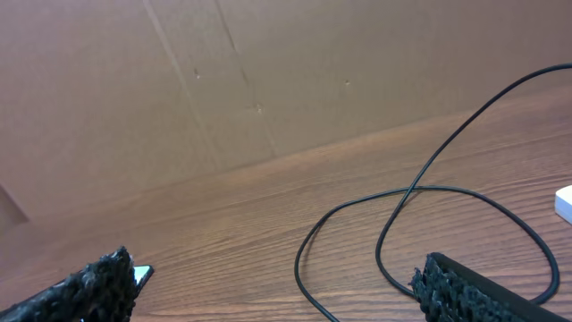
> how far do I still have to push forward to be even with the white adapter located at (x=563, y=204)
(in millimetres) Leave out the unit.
166
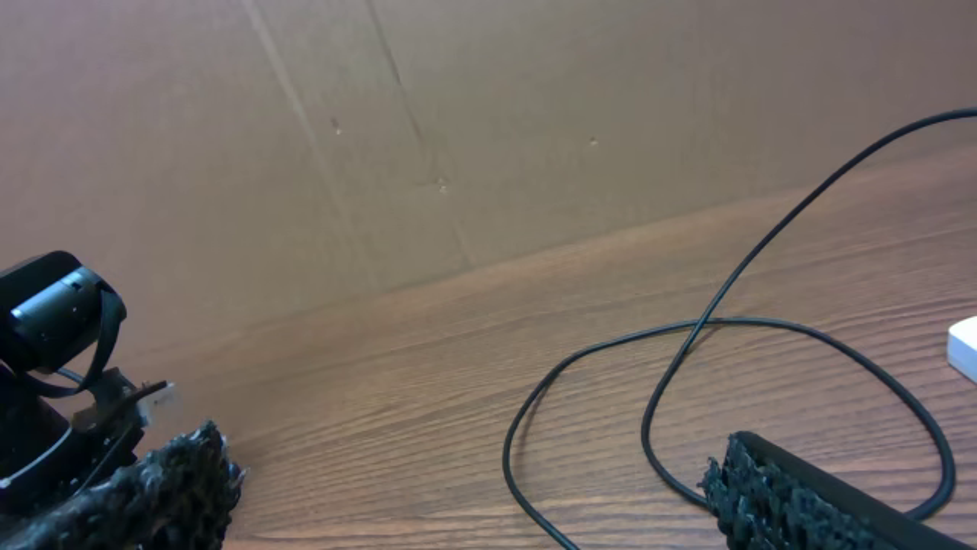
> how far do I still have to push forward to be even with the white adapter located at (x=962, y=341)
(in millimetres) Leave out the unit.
167
